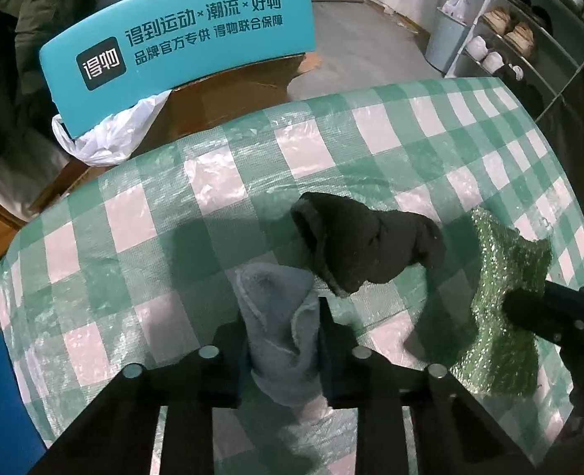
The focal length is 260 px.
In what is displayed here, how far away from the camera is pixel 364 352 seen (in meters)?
0.078

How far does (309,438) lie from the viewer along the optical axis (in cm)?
11.5

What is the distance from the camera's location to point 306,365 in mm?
87

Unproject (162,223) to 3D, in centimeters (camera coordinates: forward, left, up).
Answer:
(13.7, 7.7, 0.8)

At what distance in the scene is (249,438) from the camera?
0.363 ft

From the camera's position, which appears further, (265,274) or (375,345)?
(375,345)

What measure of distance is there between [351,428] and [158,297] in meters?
0.138

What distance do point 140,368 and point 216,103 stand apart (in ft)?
1.148

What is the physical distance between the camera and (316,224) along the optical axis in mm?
113

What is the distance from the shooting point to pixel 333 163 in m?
0.160

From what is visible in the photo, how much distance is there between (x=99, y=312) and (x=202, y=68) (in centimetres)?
27.8

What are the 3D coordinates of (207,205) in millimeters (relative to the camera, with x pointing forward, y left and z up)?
(144, 50, 19)

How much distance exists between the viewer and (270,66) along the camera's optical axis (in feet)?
0.995

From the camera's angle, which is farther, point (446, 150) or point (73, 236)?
point (446, 150)

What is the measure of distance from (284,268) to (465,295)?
0.143m

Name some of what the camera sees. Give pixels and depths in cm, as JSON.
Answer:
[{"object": "limp grey sock", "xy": [279, 323], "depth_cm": 9.3}, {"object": "worktop", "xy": [150, 239], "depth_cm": 13.4}, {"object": "black sock", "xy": [363, 244], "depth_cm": 11.3}]

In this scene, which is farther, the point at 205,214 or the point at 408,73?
the point at 408,73

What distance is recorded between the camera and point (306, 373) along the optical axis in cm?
8.7
